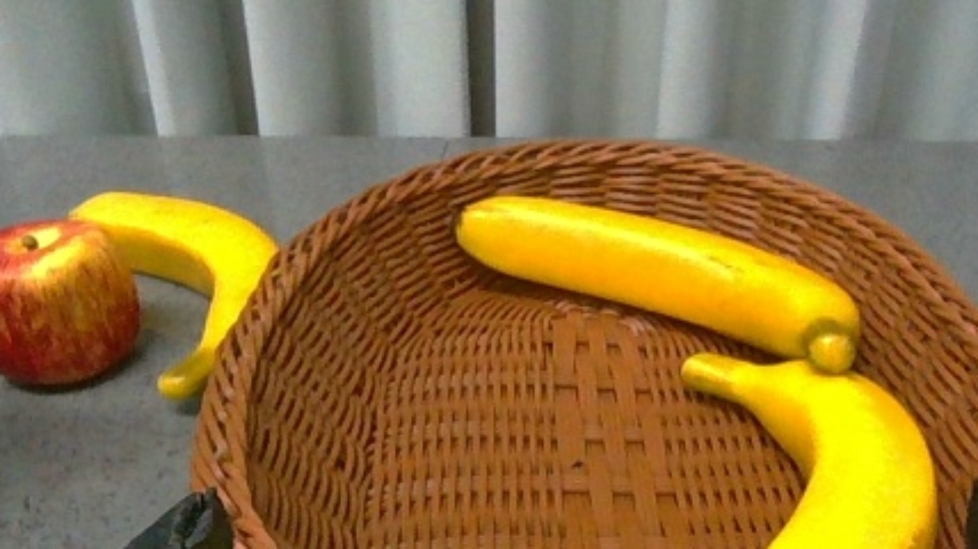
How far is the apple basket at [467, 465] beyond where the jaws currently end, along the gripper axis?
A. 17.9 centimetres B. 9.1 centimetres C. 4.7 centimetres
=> A
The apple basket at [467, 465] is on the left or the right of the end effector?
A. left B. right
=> A
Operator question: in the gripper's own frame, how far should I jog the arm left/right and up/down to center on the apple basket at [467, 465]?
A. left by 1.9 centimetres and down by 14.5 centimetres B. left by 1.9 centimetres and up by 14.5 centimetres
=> A
